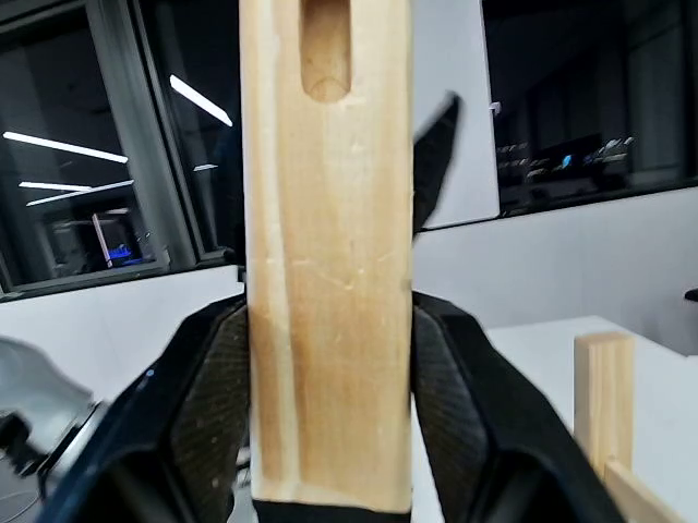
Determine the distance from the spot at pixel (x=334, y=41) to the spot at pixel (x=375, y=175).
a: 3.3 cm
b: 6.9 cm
a
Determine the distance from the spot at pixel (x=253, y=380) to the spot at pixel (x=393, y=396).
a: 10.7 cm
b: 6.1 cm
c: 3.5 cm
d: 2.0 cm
c
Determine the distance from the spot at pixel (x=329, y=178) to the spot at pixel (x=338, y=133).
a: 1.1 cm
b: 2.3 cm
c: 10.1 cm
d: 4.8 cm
a
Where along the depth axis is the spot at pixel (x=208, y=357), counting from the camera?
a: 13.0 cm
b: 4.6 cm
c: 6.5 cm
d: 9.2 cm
c
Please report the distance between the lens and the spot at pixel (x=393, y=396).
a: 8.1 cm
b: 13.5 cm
a
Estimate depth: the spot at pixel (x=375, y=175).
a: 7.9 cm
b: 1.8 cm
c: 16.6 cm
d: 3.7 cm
a
